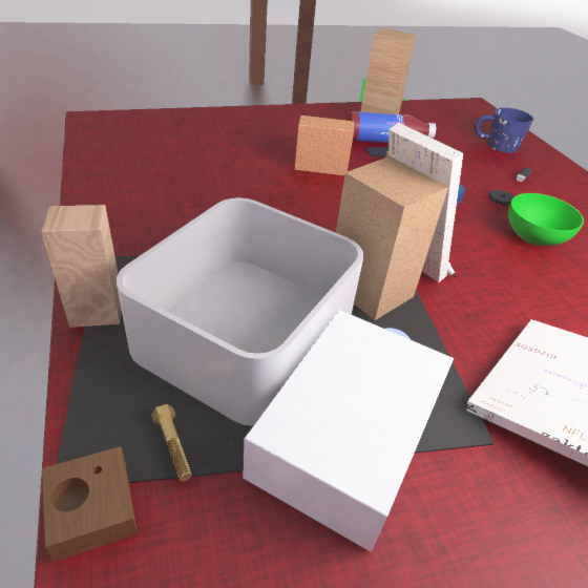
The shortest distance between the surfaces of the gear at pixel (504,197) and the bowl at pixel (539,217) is 4 centimetres.
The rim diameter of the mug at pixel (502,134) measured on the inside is 7 centimetres.
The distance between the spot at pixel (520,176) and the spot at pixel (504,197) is 9 centimetres.
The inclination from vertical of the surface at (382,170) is 90°.
